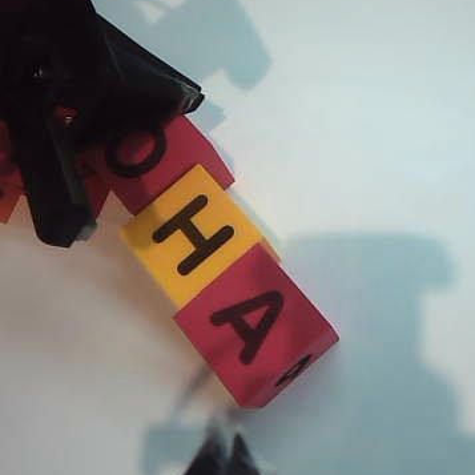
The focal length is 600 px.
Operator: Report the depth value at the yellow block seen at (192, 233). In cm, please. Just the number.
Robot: 27.7
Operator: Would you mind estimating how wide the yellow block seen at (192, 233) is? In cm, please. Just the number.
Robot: 4.9
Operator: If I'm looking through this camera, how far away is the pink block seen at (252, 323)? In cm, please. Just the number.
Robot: 26.0
